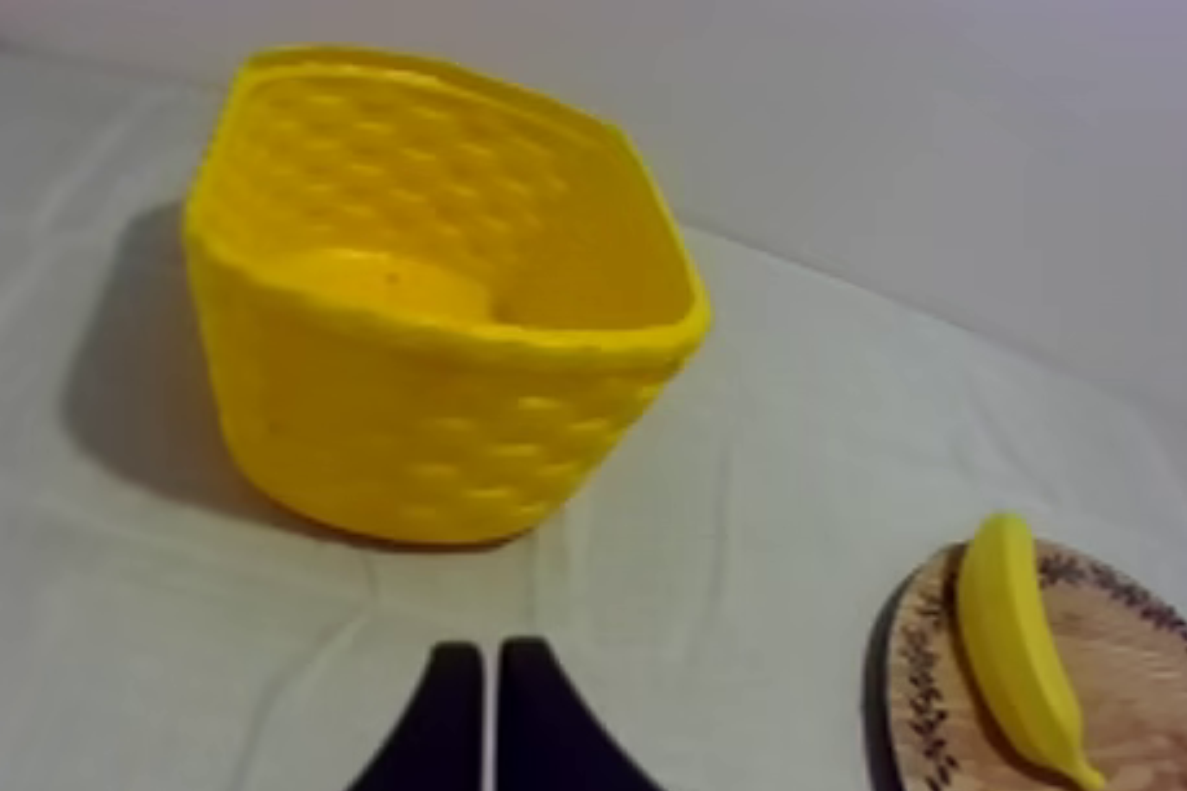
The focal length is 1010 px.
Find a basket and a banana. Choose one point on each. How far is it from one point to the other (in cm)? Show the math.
Basket: at (467, 234), depth ≈ 52.3 cm
Banana: at (1006, 631), depth ≈ 39.8 cm
Offset in the image plane ≈ 31.2 cm
Depth offset = 52.3 − 39.8 = 12.5 cm
Distance = √(offset in the image plane² + depth offset²) = √(31.2² + 12.5²) = 33.6 cm
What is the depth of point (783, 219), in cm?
69.2
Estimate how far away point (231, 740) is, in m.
0.31
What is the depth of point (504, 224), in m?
0.52
